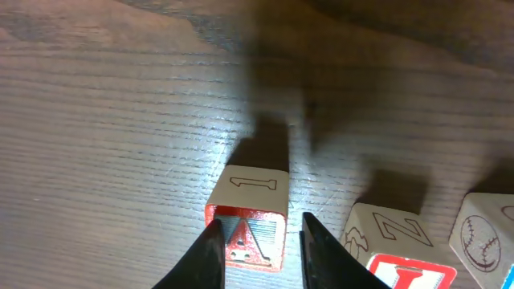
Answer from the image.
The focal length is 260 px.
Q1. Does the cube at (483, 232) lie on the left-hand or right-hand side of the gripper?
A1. right

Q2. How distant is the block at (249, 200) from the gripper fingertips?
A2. 1.4cm

